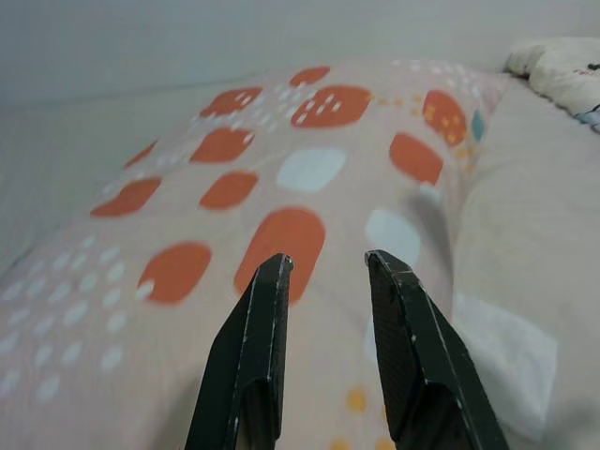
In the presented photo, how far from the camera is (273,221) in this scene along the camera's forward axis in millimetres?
262

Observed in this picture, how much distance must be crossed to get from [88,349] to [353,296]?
0.157 metres

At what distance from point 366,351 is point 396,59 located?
367mm

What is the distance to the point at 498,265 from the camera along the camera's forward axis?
397 millimetres

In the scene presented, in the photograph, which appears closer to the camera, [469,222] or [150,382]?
[150,382]

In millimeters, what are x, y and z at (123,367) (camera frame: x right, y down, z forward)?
(-98, 78, 204)

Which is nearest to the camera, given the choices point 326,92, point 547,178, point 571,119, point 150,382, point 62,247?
point 150,382

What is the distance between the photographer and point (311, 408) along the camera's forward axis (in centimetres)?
19.3

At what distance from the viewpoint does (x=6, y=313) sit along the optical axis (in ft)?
0.817

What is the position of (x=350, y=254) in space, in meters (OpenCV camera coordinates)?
(0.030, 0.020, 0.250)

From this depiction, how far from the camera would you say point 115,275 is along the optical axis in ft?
0.818

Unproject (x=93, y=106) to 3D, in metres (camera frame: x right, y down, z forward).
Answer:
(-0.455, -0.252, 0.810)

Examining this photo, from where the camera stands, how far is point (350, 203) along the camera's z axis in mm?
274

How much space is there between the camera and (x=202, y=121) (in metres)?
0.397

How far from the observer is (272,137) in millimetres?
341

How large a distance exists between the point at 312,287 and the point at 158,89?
30.23 inches

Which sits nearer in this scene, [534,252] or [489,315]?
[489,315]

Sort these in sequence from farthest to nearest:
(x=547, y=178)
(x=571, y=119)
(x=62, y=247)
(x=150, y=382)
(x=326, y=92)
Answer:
(x=571, y=119)
(x=547, y=178)
(x=326, y=92)
(x=62, y=247)
(x=150, y=382)

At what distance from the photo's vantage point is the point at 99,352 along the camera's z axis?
21.2 centimetres

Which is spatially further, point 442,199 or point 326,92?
point 326,92

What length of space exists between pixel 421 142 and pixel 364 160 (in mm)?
71

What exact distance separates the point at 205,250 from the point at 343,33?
73.7 cm

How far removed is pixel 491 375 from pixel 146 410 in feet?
0.883
